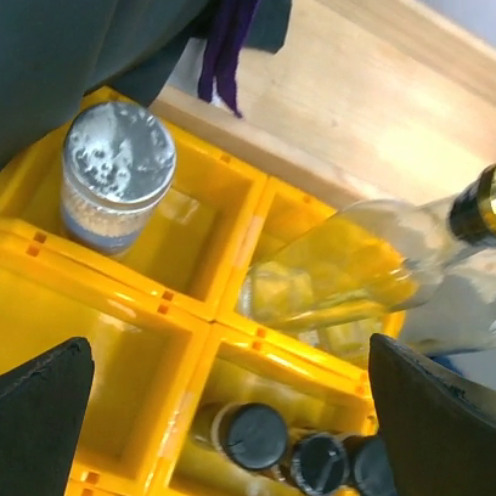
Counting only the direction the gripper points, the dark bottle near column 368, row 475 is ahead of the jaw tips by 0.022 metres.
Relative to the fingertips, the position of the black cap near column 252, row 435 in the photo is lower.
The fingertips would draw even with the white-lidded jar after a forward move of 0.128 metres.
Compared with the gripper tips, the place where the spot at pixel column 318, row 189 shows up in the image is higher.
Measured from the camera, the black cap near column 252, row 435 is 0.287 metres away.
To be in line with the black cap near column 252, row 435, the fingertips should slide 0.015 metres right.
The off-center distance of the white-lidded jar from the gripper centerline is 0.056 metres left.
